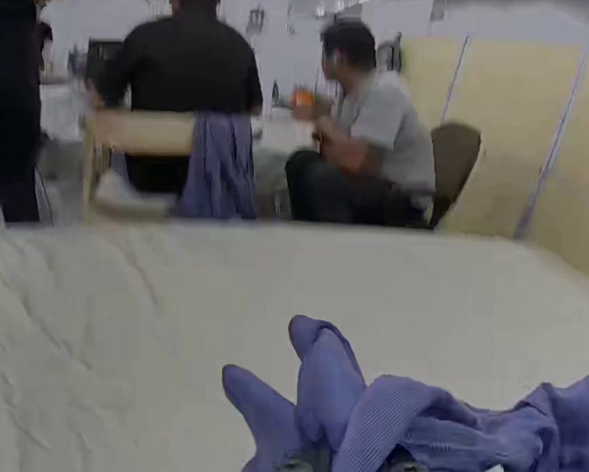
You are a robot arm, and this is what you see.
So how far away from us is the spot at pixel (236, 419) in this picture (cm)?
around 44.9 centimeters

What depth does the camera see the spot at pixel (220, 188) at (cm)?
around 113.9 centimeters

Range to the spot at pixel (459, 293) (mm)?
around 821 millimeters

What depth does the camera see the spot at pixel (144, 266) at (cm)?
around 74.8 centimeters

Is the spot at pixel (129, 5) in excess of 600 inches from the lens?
no

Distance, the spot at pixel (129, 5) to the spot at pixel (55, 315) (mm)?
around 7619 millimeters

